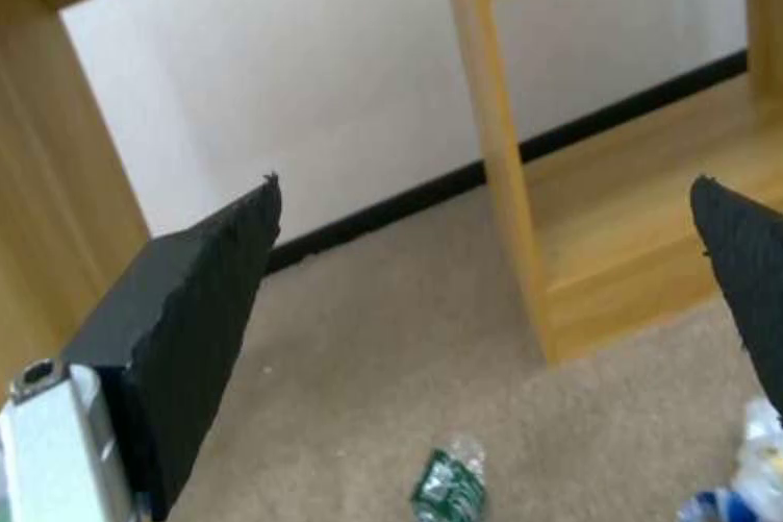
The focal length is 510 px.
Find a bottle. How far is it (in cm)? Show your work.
Position in the image: (449, 482)
Opposite edges: (416, 486), (485, 482)
Apparent size = sqrt((485 - 416)^2 + (486 - 482)^2) = 69 px
True size ≈ 7.7 cm
Distance = focal length * true size / apparent size = 510 * 7.7 / 69 = 56.9 cm
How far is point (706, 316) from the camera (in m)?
0.675
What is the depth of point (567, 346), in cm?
69.3
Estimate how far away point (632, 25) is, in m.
1.199
